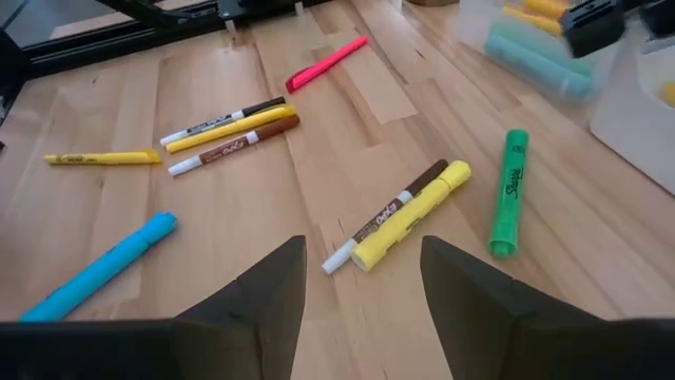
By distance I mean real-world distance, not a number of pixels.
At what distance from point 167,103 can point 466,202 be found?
351mm

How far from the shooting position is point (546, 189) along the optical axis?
0.268m

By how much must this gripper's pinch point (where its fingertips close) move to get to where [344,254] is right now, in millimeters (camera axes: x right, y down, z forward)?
(-4, 27, 137)

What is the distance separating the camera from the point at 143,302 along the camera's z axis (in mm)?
247

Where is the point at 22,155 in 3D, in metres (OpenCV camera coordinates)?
(-0.346, -0.040, 0.377)

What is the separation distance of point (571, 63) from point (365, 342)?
0.974 ft

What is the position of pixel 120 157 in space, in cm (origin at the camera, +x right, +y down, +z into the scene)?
(-21.4, -3.4, 34.0)

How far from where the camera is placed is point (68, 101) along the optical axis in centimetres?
43.8

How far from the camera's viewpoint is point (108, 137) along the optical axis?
0.378m

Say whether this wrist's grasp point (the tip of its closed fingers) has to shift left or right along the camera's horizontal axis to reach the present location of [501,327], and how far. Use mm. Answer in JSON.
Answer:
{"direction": "right", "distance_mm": 21}

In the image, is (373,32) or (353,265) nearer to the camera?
(353,265)

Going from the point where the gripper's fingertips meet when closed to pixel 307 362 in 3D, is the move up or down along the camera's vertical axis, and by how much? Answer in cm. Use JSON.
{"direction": "down", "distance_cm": 8.6}

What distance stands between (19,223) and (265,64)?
0.303m

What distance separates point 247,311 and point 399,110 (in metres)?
0.315

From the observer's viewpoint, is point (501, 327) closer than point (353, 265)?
Yes

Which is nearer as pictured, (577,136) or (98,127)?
(577,136)

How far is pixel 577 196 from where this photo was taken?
25.9cm

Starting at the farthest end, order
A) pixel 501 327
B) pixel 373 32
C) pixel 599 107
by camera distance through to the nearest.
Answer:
pixel 373 32, pixel 599 107, pixel 501 327

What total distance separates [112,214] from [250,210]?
0.130m

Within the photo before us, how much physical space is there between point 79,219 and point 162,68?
0.247 metres

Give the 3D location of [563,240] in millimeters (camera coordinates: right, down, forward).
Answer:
(161, 34, 240)

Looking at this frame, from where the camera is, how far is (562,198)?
0.854 feet

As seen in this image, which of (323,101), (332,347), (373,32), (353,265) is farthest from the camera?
(373,32)

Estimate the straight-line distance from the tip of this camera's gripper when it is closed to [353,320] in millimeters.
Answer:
130

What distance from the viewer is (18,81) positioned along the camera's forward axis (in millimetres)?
475

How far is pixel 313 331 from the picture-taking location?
0.221 m

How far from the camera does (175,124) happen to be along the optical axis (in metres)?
0.378
